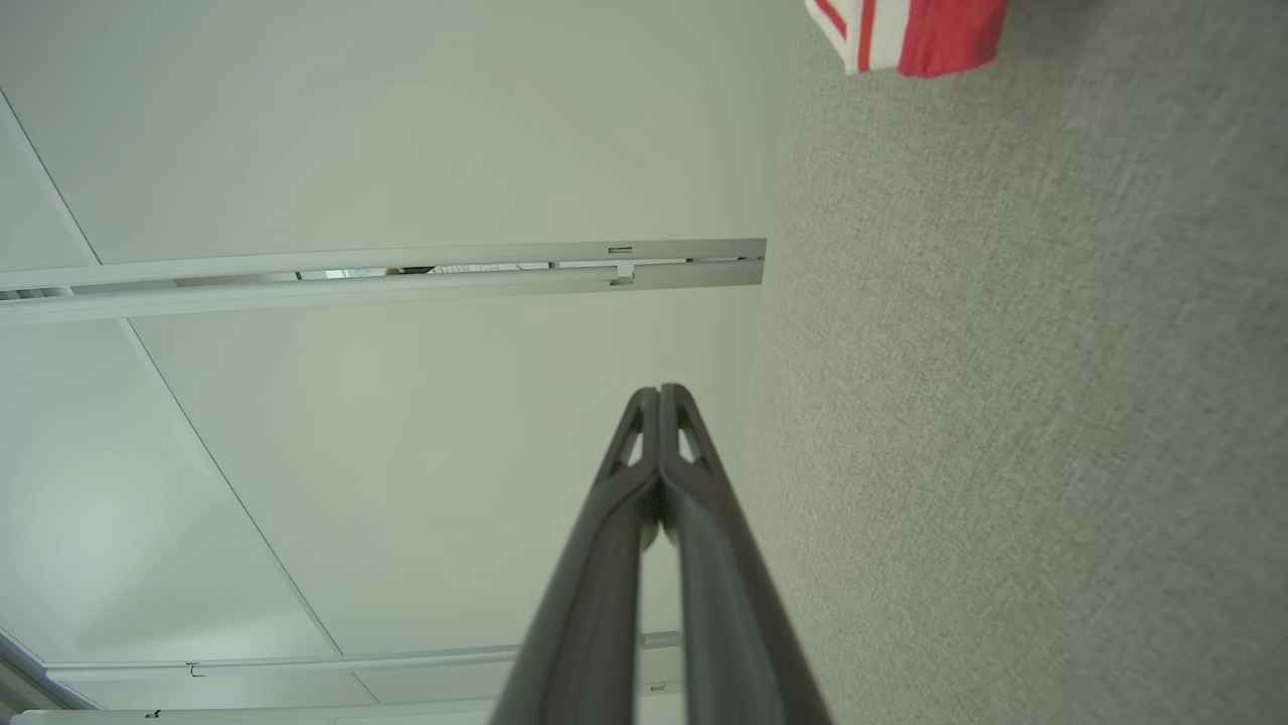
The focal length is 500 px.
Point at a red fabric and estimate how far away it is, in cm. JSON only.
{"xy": [954, 26], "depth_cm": 12.3}
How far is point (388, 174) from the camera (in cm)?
64.9
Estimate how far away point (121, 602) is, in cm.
103.3
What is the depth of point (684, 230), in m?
0.726
